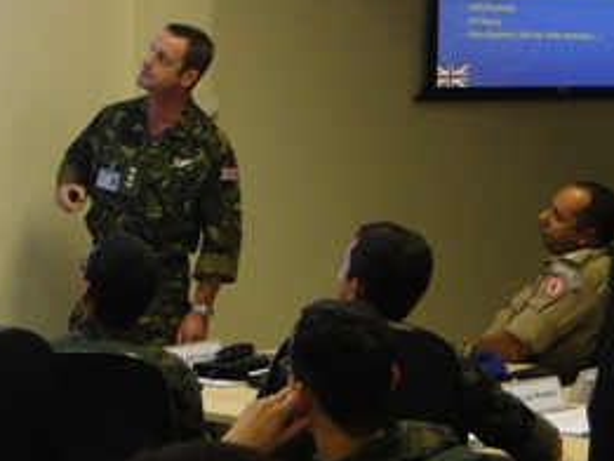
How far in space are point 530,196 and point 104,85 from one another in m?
2.48

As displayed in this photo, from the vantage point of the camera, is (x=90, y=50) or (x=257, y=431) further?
(x=90, y=50)

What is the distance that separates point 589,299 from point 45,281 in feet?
6.86

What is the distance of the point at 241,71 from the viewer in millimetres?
7032

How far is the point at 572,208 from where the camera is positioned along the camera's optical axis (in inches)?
218

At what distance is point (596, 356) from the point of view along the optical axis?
215 inches

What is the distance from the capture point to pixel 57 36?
6.59 m

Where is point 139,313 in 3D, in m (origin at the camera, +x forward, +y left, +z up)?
(4.08, 0.36, -0.18)

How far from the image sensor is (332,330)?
2.98 m

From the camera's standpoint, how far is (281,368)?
4.20 m

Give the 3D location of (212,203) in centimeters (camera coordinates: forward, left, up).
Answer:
(608, 30, 9)

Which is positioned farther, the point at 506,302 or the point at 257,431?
the point at 506,302

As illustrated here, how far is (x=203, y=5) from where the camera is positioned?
681 cm

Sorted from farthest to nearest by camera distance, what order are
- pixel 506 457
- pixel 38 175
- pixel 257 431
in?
pixel 38 175 → pixel 506 457 → pixel 257 431

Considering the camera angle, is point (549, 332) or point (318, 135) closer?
point (549, 332)

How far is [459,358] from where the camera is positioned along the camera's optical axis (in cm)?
397

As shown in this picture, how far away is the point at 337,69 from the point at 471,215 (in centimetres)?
112

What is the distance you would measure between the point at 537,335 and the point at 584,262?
0.86ft

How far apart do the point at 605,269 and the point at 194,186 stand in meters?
1.37

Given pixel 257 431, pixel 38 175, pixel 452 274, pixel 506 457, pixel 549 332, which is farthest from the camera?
pixel 452 274

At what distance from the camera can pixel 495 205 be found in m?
8.35

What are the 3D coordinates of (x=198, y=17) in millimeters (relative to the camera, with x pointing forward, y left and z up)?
(6806, 388, 764)

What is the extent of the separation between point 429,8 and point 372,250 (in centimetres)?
380
